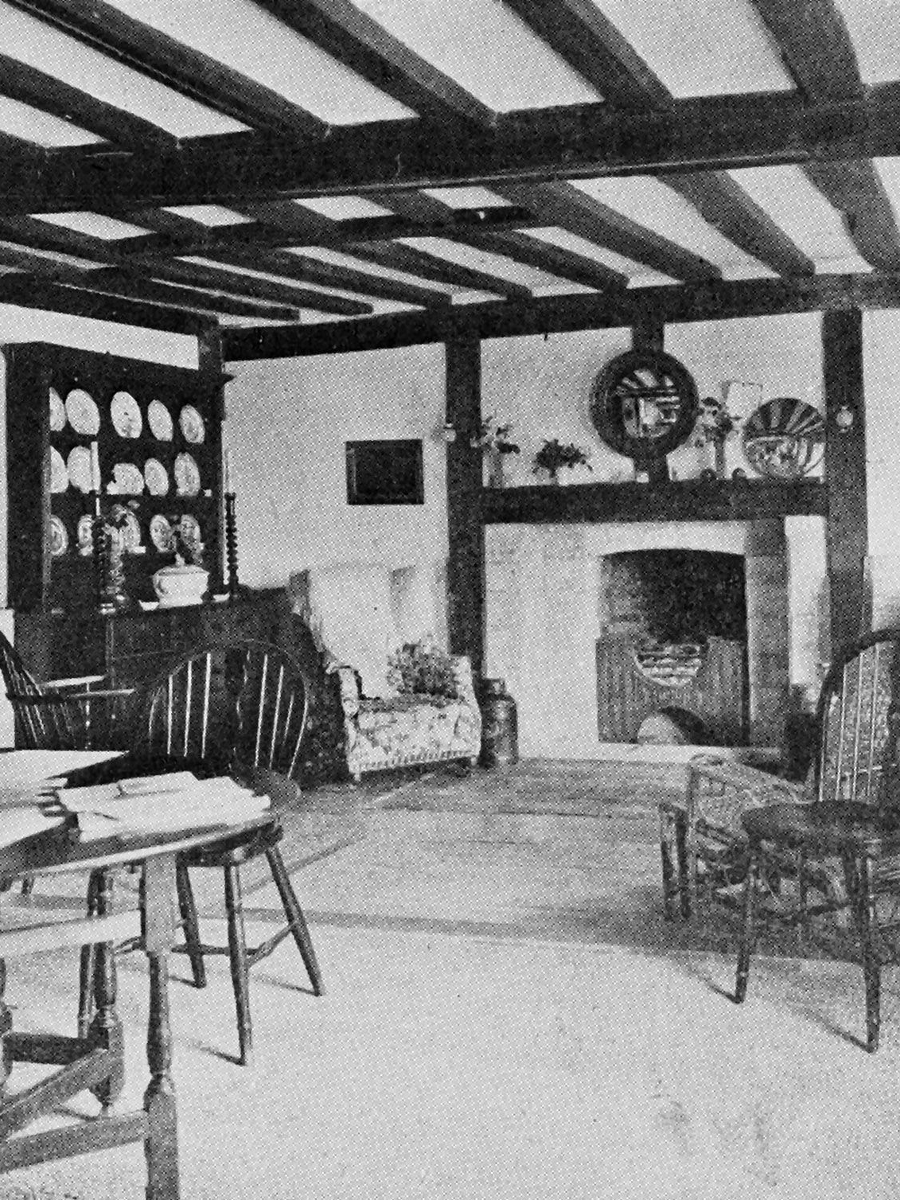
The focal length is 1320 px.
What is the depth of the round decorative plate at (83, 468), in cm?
682.8
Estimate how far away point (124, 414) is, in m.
7.191
